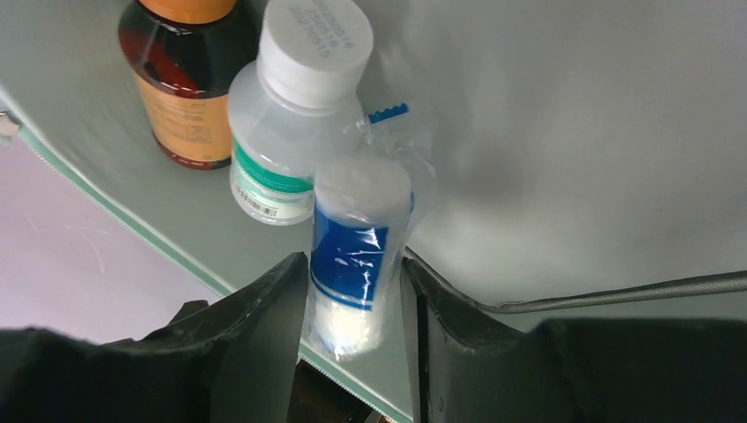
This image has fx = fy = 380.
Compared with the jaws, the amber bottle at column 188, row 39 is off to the left.
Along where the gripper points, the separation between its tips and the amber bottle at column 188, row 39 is 3.0 centimeters.
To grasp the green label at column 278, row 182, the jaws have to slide left.
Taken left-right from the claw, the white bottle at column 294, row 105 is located 1.5 centimeters to the left.
